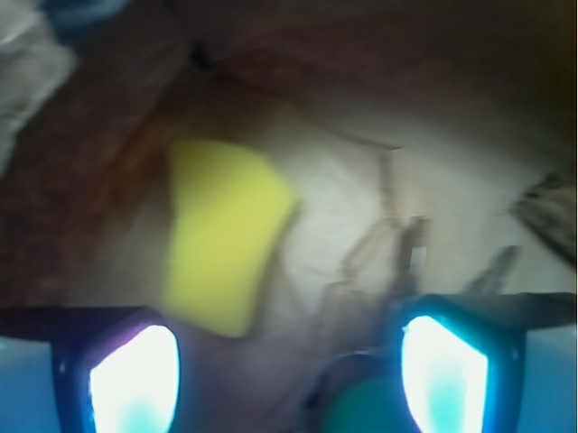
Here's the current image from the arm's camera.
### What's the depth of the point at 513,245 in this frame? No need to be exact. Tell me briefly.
About 12 centimeters from the camera.

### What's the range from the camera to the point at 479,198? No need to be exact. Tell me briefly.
It's 12 centimeters away.

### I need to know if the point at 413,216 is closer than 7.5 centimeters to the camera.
no

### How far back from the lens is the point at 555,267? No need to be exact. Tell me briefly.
It's about 11 centimeters away.

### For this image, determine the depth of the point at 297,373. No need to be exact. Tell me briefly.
The point at 297,373 sits about 12 centimeters away.

